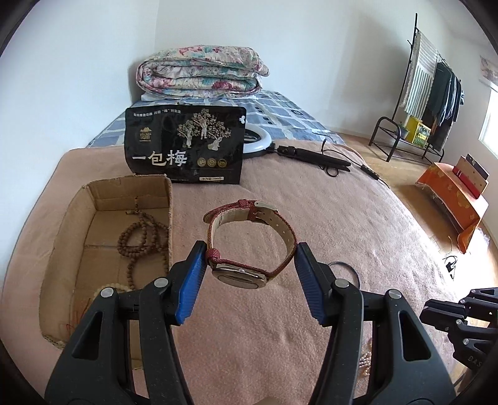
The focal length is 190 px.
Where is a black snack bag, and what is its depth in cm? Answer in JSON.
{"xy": [194, 144], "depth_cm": 33.6}
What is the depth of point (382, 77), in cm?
140.7
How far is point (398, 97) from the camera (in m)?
1.57
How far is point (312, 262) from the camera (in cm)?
9.5
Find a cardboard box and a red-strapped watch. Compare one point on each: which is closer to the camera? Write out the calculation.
Cardboard box: pixel (90, 228), depth ≈ 23.8 cm
Red-strapped watch: pixel (237, 274), depth ≈ 10.4 cm
Comparison: 10.4 < 23.8
Answer: red-strapped watch
